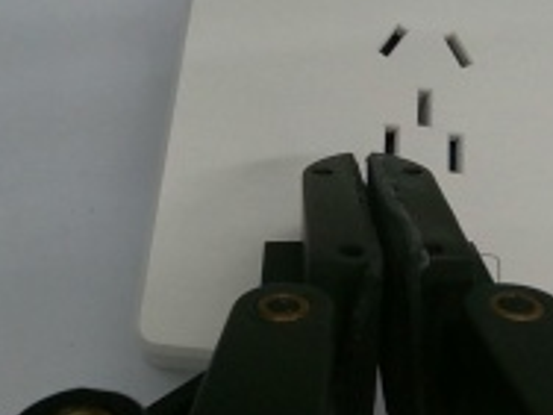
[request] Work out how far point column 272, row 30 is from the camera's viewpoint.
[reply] Approximately 12.8 centimeters.
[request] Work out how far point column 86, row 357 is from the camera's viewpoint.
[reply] Approximately 12.9 centimeters.
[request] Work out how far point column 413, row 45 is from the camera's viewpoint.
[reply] Approximately 12.9 centimeters.
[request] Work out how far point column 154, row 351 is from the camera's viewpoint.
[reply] Approximately 10.9 centimeters.
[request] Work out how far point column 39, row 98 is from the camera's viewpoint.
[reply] Approximately 14.7 centimeters.
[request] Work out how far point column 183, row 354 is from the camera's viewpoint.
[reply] Approximately 10.9 centimeters.
